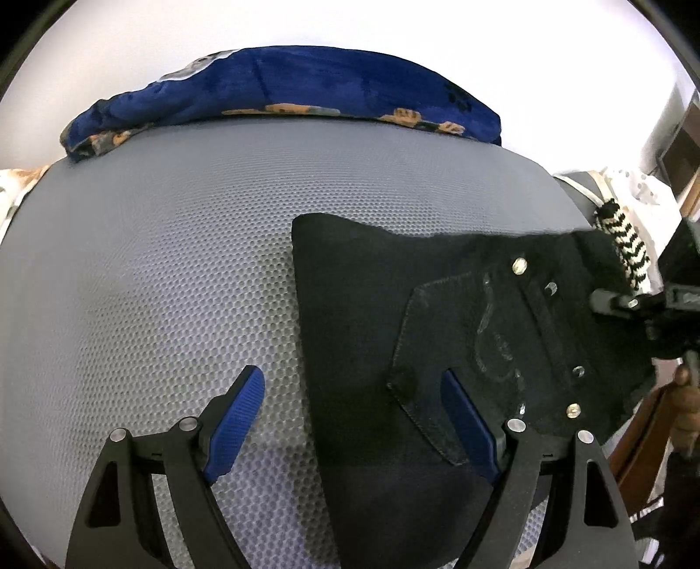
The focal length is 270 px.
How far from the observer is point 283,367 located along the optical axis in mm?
159

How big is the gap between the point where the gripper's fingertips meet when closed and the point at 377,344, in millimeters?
20

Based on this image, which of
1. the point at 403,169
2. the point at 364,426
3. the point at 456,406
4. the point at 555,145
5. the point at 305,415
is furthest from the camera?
the point at 555,145

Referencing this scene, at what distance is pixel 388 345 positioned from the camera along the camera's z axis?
0.14 meters

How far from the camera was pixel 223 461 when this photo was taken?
0.07m

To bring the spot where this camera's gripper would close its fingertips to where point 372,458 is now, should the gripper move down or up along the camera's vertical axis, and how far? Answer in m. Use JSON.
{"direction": "down", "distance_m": 0.043}

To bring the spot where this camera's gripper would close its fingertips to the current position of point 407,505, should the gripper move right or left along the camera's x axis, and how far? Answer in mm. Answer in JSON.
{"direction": "right", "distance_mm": 28}

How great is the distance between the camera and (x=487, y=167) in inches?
15.02

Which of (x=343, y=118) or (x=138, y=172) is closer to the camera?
(x=138, y=172)

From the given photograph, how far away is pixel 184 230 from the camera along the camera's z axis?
19.7cm

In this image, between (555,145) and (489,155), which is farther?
(555,145)

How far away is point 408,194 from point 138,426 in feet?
1.05

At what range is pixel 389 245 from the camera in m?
0.17

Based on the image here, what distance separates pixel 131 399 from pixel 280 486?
0.363ft

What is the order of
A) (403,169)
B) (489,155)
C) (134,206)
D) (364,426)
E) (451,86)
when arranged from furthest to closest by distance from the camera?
(489,155) → (451,86) → (403,169) → (134,206) → (364,426)

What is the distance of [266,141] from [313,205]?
143 mm

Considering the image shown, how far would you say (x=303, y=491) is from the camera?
0.401 feet

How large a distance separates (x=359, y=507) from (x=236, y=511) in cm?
7.4

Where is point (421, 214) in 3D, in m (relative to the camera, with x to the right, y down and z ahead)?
(0.072, -0.084, 0.263)

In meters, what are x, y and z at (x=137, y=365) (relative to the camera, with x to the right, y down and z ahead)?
(-0.144, 0.047, 0.134)

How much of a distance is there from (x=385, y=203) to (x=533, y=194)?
343 mm

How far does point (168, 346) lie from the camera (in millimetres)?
148

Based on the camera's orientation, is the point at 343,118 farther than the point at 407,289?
Yes

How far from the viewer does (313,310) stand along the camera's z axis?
14.8cm

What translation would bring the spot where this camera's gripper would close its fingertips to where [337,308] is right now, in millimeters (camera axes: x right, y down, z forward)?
(-7, -28, 16)

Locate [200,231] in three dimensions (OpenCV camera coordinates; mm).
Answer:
(-128, -55, 199)

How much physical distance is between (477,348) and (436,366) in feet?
0.11
